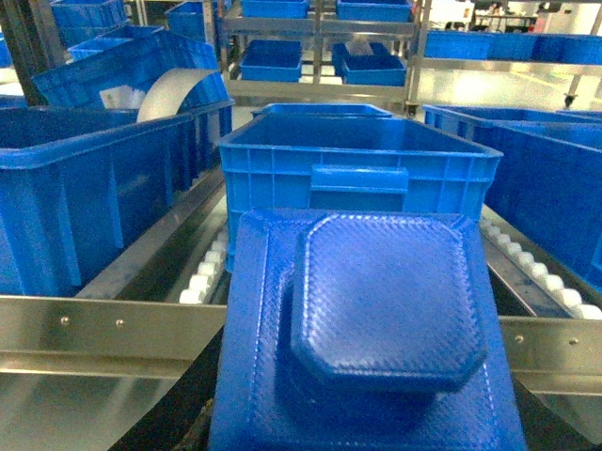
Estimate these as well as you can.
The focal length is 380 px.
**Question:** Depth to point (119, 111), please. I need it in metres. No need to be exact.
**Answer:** 0.78 m.

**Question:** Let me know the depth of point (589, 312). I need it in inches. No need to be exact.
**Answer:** 17 in.

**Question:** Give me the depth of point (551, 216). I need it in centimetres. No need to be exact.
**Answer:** 57 cm.

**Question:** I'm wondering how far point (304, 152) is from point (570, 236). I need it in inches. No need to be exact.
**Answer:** 16 in.

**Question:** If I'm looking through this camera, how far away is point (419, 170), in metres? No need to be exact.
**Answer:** 0.41 m.

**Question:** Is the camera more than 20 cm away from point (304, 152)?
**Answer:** Yes.

